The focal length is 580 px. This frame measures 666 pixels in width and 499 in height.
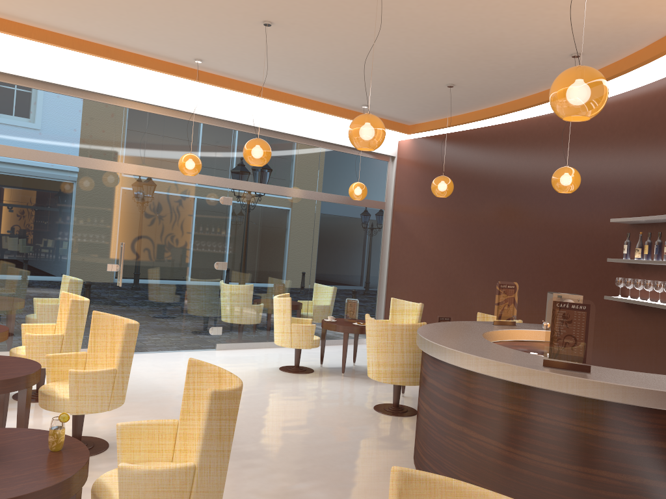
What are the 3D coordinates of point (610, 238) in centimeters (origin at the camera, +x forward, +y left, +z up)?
(681, -328, 13)

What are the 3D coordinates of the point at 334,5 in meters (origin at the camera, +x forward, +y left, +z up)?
(5.47, -0.02, 2.32)

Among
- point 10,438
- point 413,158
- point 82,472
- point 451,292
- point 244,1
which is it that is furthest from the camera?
point 413,158

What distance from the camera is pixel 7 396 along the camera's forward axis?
4.38m

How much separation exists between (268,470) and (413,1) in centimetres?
421

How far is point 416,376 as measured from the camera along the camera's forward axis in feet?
19.5

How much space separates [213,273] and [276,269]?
3.63 feet

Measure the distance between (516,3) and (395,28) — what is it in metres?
1.27

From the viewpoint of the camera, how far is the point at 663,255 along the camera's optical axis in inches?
234

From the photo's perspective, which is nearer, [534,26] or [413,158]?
[534,26]

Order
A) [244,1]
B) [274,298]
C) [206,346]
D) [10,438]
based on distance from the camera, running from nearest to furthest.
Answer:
[10,438]
[244,1]
[274,298]
[206,346]

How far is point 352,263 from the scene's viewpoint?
1034cm

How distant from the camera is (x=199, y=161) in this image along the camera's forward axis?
24.4ft

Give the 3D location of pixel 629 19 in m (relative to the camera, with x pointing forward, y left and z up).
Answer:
(5.28, -2.72, 2.10)

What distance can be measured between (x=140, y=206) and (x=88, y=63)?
1.96 metres

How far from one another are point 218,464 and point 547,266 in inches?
244

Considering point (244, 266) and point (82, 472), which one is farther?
point (244, 266)

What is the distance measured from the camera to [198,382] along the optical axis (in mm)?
3191

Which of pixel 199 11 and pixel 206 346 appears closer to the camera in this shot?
pixel 199 11

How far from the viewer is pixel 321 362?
324 inches

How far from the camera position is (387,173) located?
1072cm

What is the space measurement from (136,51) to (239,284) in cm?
367

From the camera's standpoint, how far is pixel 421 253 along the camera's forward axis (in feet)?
33.0
